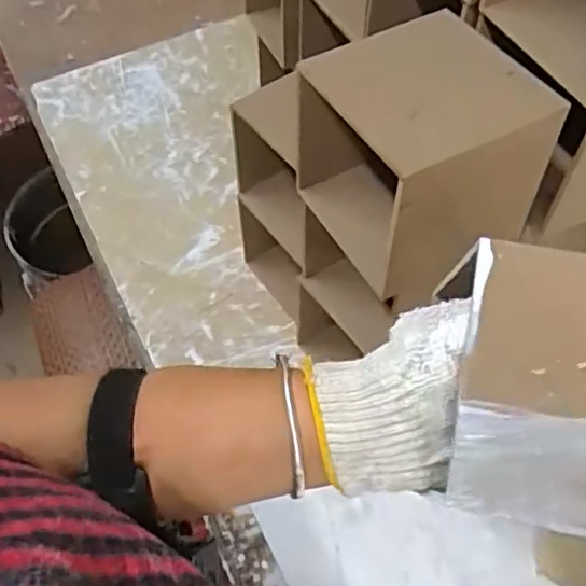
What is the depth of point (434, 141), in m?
0.380
